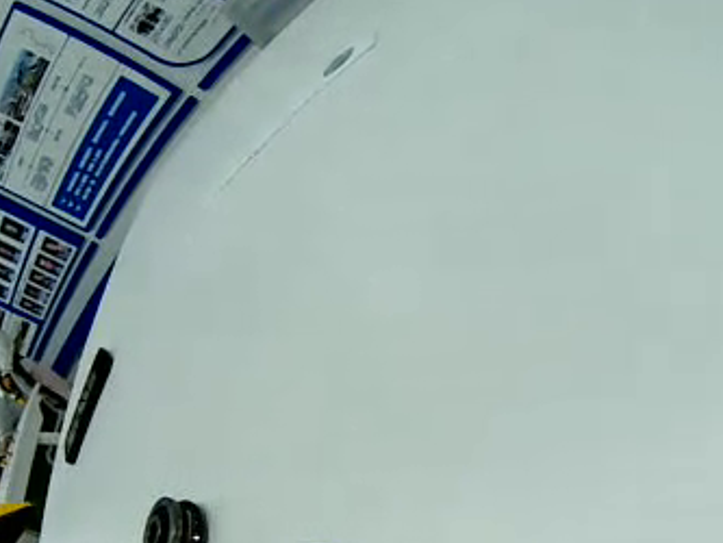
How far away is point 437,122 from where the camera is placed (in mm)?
234

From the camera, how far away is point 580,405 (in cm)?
10.6

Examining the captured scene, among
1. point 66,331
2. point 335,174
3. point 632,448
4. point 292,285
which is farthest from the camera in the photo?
point 66,331

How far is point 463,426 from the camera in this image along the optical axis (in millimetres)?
128

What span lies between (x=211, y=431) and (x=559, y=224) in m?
0.206

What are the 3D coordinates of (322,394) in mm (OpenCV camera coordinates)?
(-16, 50, 184)

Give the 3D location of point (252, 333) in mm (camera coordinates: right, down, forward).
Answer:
(-63, 35, 259)

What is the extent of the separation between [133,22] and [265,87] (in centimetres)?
169.9

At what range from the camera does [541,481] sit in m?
0.102

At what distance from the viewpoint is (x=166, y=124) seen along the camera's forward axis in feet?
7.070

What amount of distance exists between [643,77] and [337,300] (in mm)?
169

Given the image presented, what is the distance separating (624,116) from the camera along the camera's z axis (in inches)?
5.72

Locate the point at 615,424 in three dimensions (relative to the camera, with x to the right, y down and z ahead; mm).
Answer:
(64, 34, 97)

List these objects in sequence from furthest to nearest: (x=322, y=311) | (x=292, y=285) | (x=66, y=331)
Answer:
(x=66, y=331)
(x=292, y=285)
(x=322, y=311)

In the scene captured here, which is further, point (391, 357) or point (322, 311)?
point (322, 311)

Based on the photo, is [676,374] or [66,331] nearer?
[676,374]

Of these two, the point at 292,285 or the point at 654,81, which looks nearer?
the point at 654,81

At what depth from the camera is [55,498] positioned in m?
0.493

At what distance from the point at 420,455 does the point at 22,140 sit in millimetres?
2752

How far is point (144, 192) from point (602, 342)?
266.4 centimetres

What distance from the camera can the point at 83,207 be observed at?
7.778ft

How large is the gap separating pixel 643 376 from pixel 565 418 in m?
0.024

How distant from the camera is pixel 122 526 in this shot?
270 millimetres
